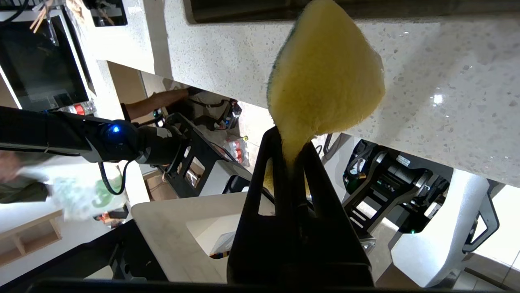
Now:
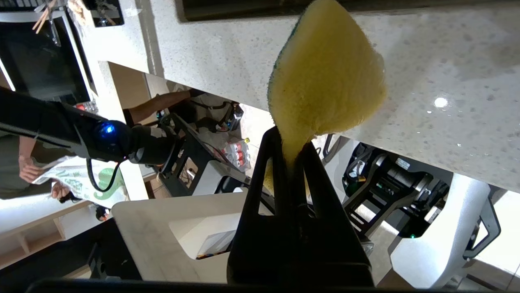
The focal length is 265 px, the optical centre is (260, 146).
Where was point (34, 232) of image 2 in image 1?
[30, 233]
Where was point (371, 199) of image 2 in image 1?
[372, 196]
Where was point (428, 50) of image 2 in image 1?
[449, 56]
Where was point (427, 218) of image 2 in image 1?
[426, 213]
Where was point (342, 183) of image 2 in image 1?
[343, 180]
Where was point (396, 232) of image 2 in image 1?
[396, 228]
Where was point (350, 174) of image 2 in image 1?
[351, 171]
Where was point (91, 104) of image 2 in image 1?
[89, 104]
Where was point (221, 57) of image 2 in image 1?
[233, 59]
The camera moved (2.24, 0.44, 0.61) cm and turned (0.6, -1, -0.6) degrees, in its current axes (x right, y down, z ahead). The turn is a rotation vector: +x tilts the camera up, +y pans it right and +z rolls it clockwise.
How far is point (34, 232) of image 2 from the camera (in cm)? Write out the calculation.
Same point in image 1: (30, 233)
Lens distortion: small
With the camera's turn undone = (30, 233) rotated by (-0.6, 1, 0.6) degrees = (36, 232)
Shift in x = 36 - 34 = 2 px, too small to triangulate
Estimated depth ~ 326.3 cm
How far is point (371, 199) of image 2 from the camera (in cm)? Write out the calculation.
Same point in image 1: (372, 196)
Lens distortion: small
With the camera's turn undone = (372, 196) rotated by (-0.6, 1, 0.6) degrees = (377, 200)
Shift in x = 377 - 371 = 6 px, too small to triangulate
Estimated depth ~ 89.6 cm
